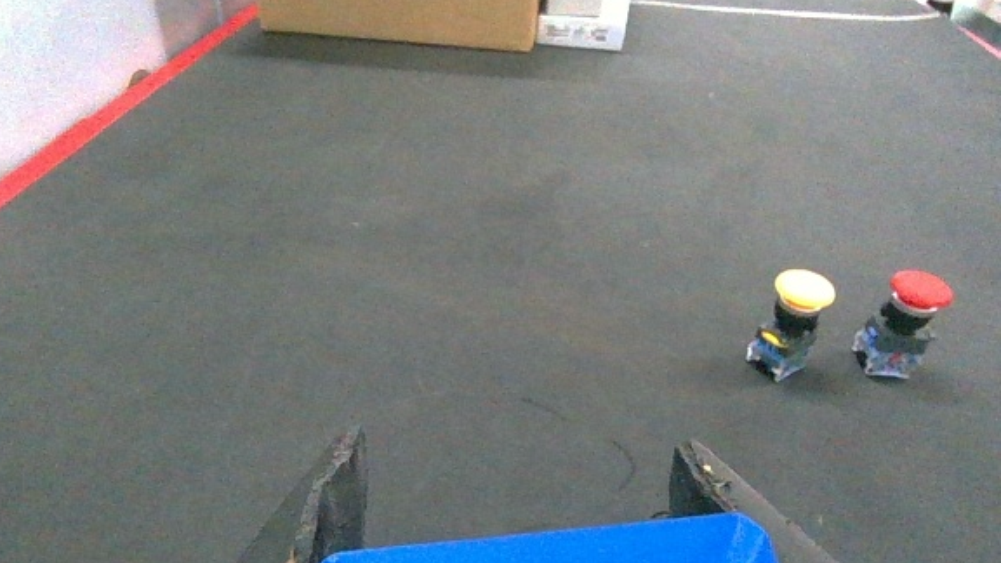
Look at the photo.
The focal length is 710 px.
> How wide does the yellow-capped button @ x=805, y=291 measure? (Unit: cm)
I'd say 4 centimeters.
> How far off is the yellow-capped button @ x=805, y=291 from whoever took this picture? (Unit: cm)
48 centimeters, roughly.
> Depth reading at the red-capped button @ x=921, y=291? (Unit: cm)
Roughly 49 centimeters from the viewpoint.
